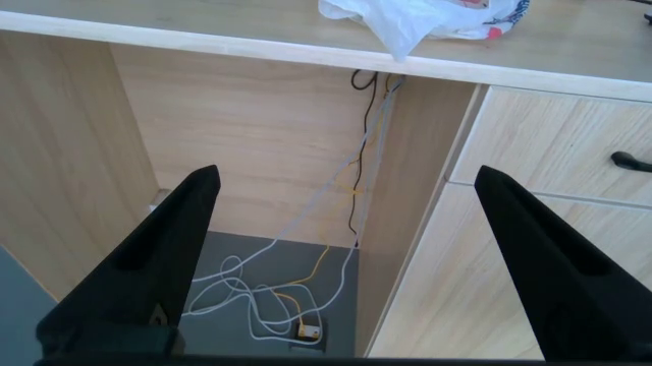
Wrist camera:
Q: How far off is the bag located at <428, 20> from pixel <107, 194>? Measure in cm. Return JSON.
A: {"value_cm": 96.2}
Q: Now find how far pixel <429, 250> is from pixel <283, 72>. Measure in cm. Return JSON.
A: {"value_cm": 59.3}
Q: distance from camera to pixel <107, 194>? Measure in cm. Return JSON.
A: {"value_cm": 94.1}
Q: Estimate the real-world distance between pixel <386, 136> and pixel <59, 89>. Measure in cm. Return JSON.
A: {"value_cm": 77.4}
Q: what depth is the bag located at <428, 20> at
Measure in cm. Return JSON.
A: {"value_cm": 30.8}
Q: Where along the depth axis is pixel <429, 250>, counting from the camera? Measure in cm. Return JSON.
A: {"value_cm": 54.0}
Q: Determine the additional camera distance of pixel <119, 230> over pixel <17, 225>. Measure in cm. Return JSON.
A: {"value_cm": 31.5}
